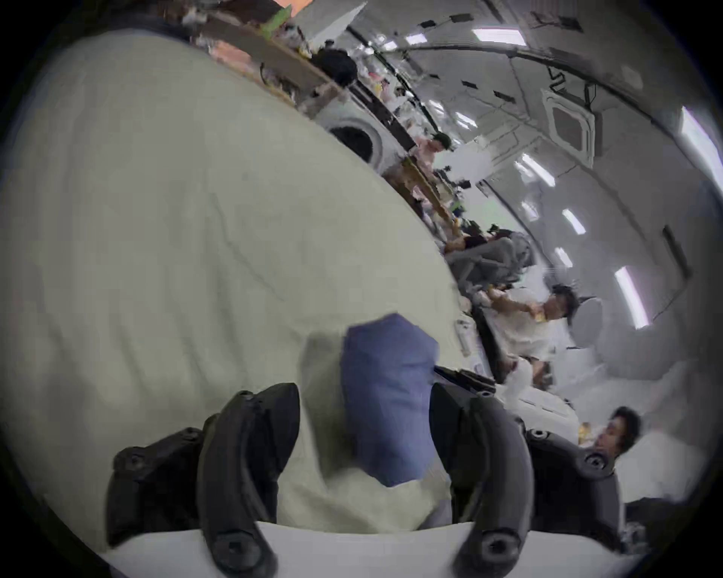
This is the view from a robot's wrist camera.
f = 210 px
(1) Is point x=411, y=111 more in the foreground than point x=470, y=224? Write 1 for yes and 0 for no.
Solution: 1
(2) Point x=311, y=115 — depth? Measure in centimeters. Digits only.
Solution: 88.8
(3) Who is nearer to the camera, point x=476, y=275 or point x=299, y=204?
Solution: point x=299, y=204
